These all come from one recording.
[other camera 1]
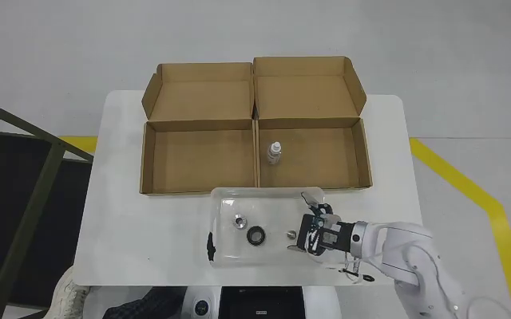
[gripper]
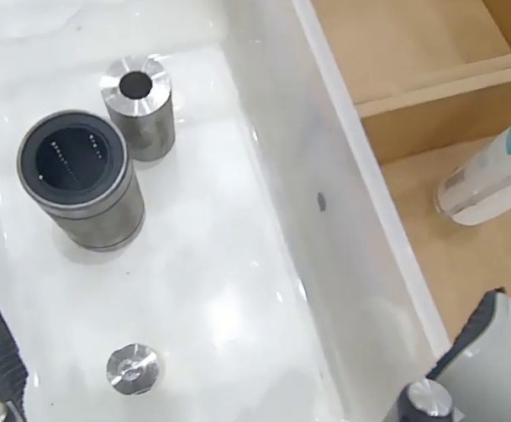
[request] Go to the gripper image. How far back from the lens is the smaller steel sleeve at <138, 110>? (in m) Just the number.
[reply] 0.221
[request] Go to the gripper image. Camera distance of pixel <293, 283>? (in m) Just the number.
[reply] 0.249
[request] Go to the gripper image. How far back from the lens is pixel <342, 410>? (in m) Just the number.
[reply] 0.225
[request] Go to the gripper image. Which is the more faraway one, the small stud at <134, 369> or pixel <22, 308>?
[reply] pixel <22, 308>
